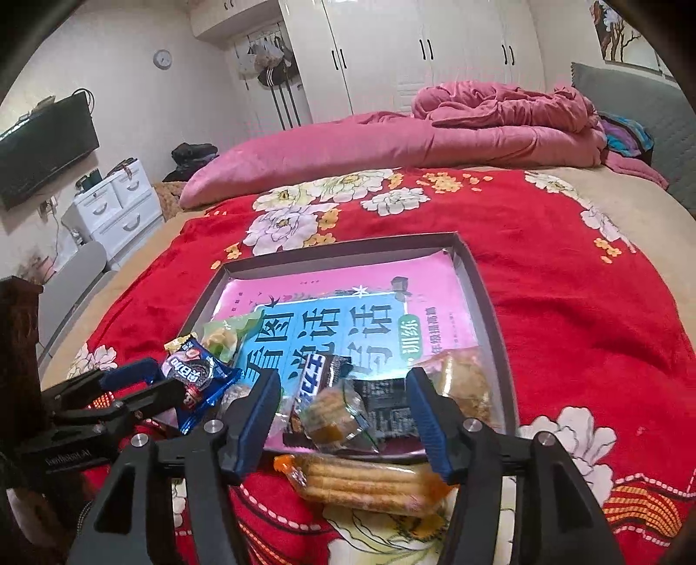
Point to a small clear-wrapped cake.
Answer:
(331, 413)

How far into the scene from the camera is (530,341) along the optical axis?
18.8 cm

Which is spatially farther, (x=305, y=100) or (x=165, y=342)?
(x=305, y=100)

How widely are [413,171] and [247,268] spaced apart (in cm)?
36.5

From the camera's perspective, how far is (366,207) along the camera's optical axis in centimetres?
37.6

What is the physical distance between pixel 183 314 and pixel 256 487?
24.7 centimetres

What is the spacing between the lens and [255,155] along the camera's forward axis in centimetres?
62.6

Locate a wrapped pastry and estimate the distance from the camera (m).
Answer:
(463, 383), 0.148 m

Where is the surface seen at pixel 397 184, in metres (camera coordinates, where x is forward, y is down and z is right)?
(0.438, -0.214, 0.094)

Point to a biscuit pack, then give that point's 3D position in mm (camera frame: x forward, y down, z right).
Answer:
[366, 480], at (120, 94, 11)

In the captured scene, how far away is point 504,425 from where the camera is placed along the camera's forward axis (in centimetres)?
14.0

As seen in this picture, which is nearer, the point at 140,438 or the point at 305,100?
the point at 140,438

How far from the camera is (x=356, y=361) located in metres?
0.221

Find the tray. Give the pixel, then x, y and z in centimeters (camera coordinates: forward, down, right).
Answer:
(487,304), at (19.8, 0.0, 11.8)

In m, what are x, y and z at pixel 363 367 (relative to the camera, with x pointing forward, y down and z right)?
(0.215, 0.052, 0.015)

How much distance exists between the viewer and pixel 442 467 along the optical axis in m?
0.067

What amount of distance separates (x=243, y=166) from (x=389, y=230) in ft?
1.707

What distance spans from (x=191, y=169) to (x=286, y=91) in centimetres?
170.3

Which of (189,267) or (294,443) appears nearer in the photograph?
(294,443)

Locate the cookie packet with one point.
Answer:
(192,376)

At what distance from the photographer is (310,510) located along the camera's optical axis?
0.458 feet

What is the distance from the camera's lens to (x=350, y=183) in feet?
1.606
